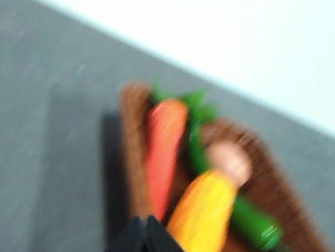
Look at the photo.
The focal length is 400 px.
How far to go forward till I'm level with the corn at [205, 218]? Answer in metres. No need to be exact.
About 0.18 m, forward only.
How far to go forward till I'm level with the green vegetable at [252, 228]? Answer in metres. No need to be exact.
About 0.22 m, forward only.
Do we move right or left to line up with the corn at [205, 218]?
Right for the corn at [205, 218].
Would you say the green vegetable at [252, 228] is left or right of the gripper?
Right for the green vegetable at [252, 228].
